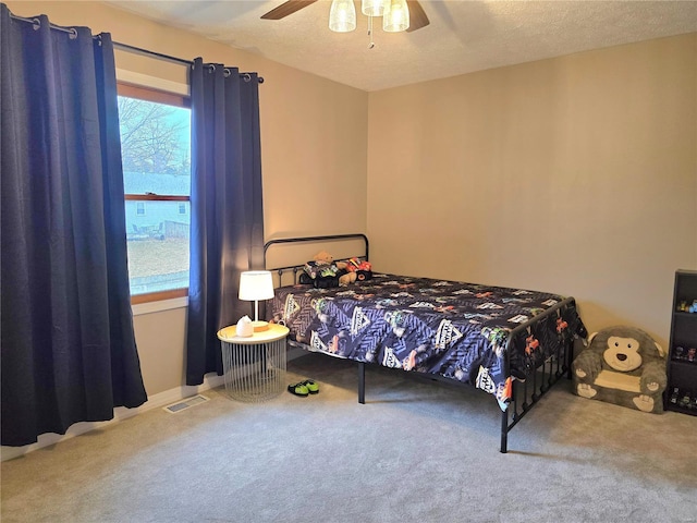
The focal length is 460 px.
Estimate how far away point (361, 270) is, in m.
4.352
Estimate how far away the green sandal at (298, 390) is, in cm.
339.5
